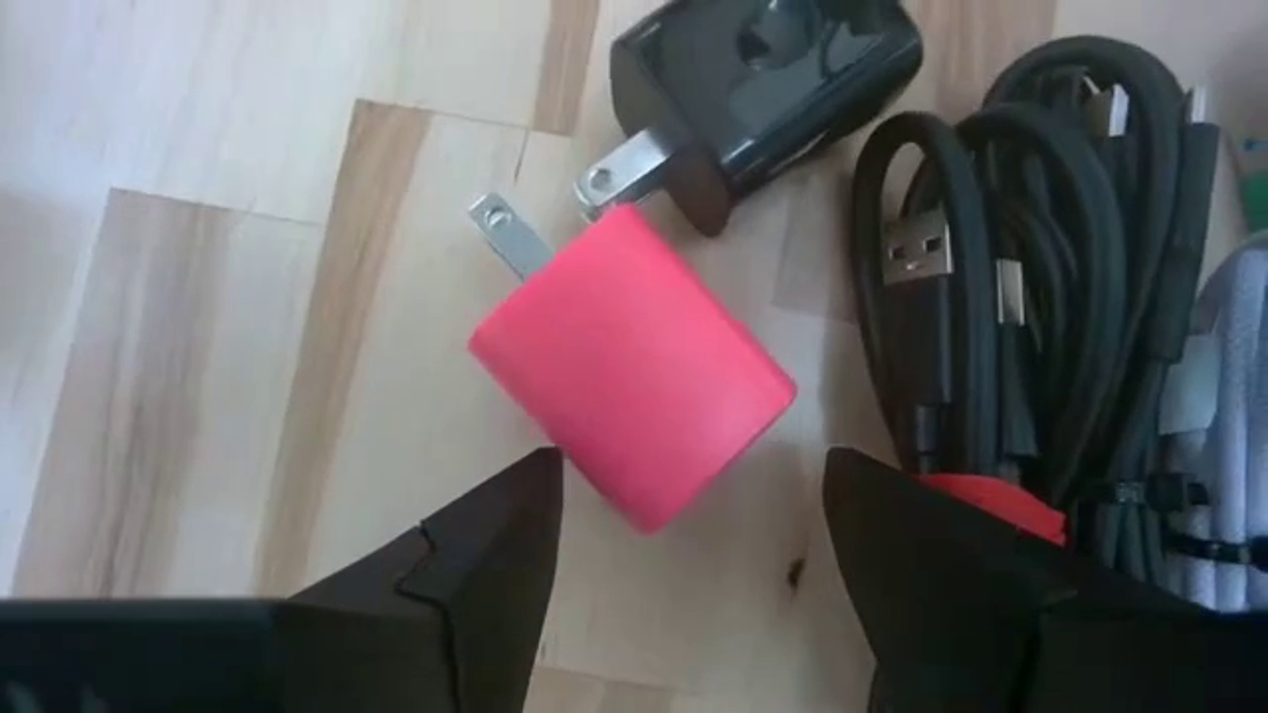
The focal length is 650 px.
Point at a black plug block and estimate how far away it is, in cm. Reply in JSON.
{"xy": [763, 80], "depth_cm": 9.4}
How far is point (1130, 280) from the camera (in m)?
0.102
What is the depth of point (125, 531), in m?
0.121
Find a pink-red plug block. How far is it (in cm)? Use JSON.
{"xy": [634, 367], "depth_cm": 9.1}
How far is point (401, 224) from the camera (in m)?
0.125
